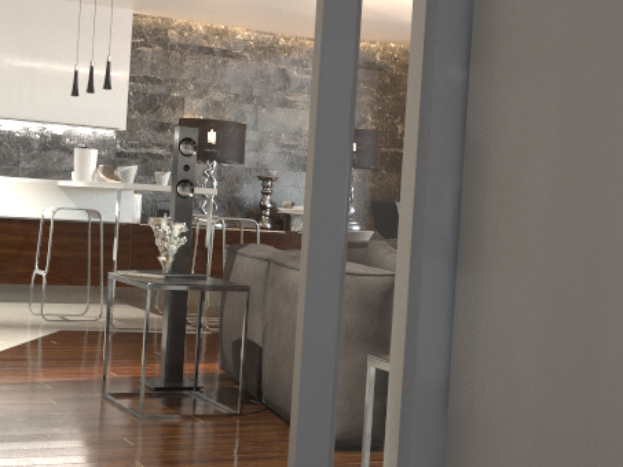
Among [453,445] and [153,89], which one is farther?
[153,89]

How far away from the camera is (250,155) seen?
11.4m

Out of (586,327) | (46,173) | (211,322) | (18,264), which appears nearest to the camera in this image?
(586,327)

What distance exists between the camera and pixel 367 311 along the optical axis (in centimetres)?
206

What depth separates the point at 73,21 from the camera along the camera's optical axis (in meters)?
10.3

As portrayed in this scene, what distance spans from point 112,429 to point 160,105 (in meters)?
6.49

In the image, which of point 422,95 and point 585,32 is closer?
point 585,32

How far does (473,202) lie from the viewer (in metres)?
2.04

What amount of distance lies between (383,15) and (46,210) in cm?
715

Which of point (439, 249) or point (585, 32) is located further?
point (439, 249)

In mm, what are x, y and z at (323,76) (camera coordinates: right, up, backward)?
(22, 259, -1993)

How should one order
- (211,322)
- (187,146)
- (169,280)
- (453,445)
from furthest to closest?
1. (211,322)
2. (187,146)
3. (169,280)
4. (453,445)

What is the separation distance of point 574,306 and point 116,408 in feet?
12.8

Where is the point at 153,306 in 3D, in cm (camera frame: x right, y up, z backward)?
(-131, -61, -1023)

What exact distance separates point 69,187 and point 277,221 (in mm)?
2250

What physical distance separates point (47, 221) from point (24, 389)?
440 cm

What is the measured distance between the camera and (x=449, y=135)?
210cm

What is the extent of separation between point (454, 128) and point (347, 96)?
214 millimetres

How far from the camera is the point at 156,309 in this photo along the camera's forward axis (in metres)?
9.66

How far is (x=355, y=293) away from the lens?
205cm

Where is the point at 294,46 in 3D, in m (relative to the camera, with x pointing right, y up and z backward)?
(-0.15, 1.78, -11.52)

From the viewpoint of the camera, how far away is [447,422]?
6.89ft

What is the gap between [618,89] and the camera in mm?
1561
